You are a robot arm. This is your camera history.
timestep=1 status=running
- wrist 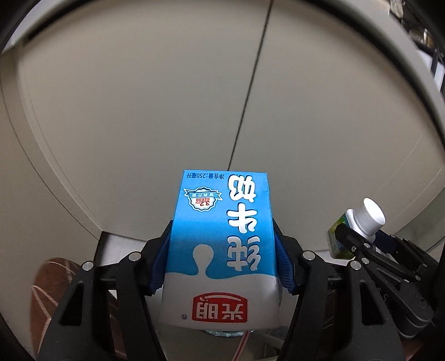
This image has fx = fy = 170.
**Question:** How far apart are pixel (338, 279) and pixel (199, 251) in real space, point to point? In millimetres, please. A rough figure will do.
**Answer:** 75 mm or so.

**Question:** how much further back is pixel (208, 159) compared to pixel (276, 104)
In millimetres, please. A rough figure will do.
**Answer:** My estimate is 74 mm.

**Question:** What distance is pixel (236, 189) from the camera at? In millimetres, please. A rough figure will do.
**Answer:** Maybe 117 mm.

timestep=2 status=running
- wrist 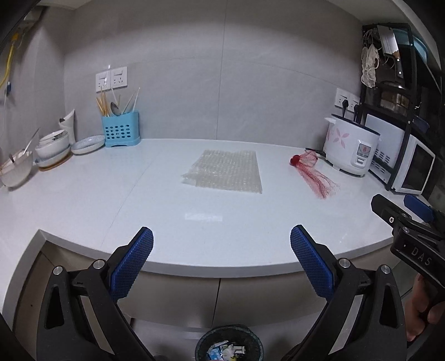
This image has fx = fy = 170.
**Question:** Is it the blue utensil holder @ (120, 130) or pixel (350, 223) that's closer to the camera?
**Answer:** Should be pixel (350, 223).

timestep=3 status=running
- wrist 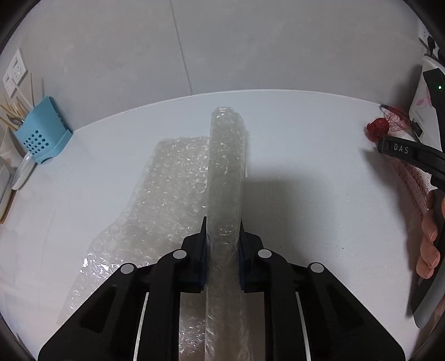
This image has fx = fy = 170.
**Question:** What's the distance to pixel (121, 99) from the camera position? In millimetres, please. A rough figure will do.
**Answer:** It's 256 mm away.

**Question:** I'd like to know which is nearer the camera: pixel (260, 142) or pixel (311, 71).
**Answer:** Pixel (260, 142), it seems.

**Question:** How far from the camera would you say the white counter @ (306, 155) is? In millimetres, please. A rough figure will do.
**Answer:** Roughly 161 mm.

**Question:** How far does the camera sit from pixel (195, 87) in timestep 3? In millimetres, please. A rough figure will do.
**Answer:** Somewhere near 254 mm.

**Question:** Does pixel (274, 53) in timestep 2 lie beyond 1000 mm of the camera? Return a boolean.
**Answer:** False

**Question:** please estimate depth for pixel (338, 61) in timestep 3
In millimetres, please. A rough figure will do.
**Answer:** The depth is 184 mm.

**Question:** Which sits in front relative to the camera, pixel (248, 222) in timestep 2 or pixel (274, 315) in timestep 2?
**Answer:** Pixel (248, 222) in timestep 2 is nearer the lens.

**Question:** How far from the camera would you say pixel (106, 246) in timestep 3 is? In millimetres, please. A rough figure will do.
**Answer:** Approximately 122 mm.

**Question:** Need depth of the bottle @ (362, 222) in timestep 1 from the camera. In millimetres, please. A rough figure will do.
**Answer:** It's about 119 mm away.

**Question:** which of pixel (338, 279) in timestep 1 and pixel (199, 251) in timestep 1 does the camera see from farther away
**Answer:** Farther: pixel (199, 251) in timestep 1

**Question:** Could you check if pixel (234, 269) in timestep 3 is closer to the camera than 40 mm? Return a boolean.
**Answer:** False

